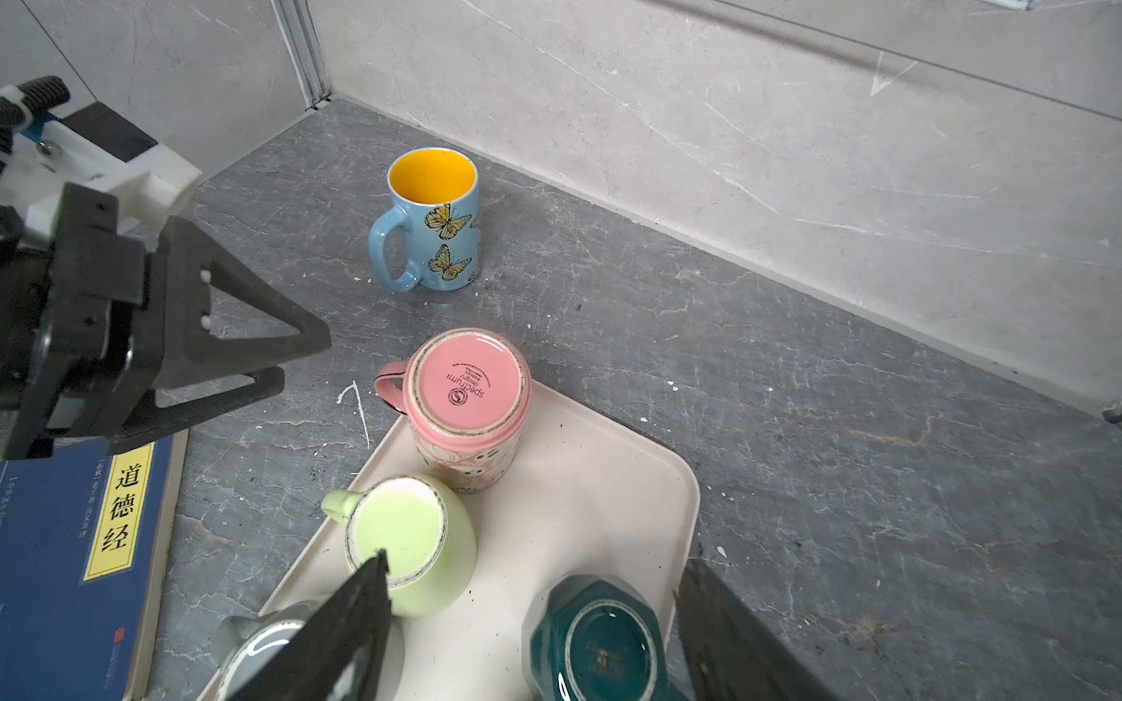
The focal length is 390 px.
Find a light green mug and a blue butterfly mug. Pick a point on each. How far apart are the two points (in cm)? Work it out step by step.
Light green mug: at (403, 534), depth ≈ 22.5 cm
Blue butterfly mug: at (433, 219), depth ≈ 36.2 cm
Difference in the image plane ≈ 21.2 cm
Depth difference = 36.2 - 22.5 = 13.7 cm
Distance = sqrt(difference in the image plane^2 + depth difference^2) = sqrt(21.2^2 + 13.7^2) = 25.2 cm
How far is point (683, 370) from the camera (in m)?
0.426
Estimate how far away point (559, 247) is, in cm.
50.3
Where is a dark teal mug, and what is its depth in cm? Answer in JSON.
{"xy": [597, 643], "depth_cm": 20.0}
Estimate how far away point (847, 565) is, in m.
0.340
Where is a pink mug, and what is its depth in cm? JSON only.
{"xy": [467, 394], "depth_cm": 25.8}
